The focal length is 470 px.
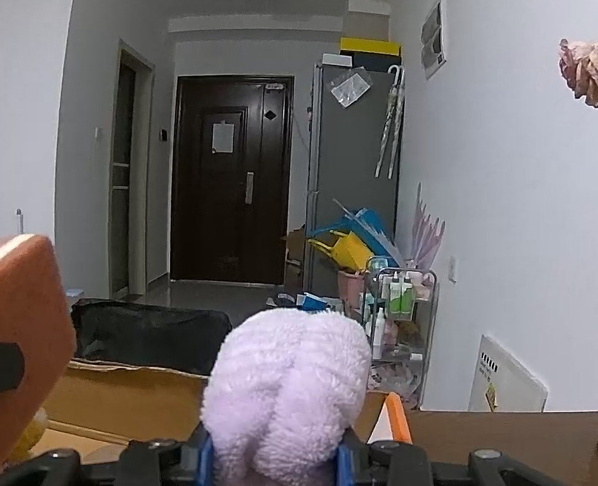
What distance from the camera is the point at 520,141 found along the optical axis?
1.143 m

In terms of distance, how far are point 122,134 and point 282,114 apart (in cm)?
163.9

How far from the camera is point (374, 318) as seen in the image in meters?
1.930

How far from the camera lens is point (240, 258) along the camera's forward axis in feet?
15.511

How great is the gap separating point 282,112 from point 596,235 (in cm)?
405.9

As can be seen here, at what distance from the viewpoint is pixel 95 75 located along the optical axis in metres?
2.793

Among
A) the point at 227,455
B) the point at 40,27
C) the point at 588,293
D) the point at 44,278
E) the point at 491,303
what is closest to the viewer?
the point at 227,455

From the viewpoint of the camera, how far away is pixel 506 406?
102.9 cm

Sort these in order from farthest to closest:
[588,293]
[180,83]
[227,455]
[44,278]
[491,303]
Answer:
[180,83] → [491,303] → [588,293] → [44,278] → [227,455]

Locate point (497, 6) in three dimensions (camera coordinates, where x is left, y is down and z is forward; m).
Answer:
(-0.620, -0.764, 1.236)

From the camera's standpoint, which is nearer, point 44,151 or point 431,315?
point 431,315

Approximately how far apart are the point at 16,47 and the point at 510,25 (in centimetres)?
265.0

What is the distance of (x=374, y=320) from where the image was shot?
1.922 m

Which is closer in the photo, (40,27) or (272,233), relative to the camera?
(40,27)

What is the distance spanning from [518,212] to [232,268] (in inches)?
150.98

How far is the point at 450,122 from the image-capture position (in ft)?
5.833

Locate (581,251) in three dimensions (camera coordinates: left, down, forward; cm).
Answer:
(-57.1, -0.3, 81.9)

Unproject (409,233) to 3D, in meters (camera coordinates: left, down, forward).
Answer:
(-0.589, -0.057, 2.446)

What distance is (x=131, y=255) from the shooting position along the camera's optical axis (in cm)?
381.7

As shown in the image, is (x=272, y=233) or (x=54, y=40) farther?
(x=272, y=233)

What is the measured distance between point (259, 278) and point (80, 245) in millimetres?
2217

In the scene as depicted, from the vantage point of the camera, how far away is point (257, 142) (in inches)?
180.69

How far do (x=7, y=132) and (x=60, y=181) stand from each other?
0.488 meters
